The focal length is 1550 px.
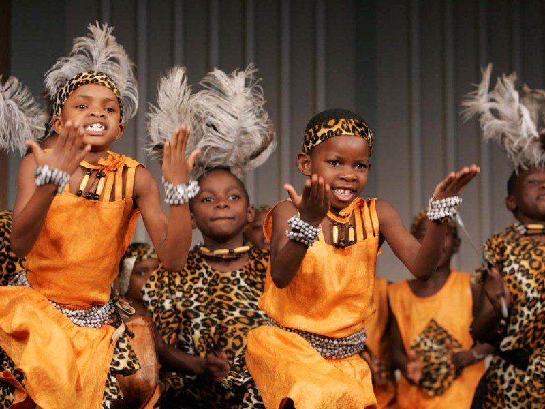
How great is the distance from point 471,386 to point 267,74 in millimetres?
3784

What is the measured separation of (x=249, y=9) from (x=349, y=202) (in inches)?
237

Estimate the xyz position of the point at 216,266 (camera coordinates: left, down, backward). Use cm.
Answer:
(29, 32, -797)

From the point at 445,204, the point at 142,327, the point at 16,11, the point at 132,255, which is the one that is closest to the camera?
the point at 445,204

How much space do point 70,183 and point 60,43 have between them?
18.6 feet

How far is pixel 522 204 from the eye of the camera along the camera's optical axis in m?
8.36

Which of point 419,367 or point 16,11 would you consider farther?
point 16,11

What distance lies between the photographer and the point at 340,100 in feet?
39.8

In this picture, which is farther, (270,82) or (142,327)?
(270,82)

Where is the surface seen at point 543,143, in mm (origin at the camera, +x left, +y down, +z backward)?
(-1438, -324, -8217)

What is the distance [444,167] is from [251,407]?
6394 mm

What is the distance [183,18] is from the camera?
11.6 m

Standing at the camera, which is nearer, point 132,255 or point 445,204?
point 445,204

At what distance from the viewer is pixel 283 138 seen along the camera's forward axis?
11.9m

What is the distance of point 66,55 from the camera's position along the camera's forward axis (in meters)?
11.0

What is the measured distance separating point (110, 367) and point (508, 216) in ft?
23.9

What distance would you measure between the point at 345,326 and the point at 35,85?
5.64 metres

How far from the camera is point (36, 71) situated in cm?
1095

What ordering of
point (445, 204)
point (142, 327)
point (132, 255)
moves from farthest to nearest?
point (132, 255)
point (142, 327)
point (445, 204)

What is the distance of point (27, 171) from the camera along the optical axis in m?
5.60

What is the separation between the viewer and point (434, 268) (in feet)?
18.5

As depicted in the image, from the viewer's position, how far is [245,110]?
305 inches

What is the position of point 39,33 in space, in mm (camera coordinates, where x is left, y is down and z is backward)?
(1661, -1218, -11061)
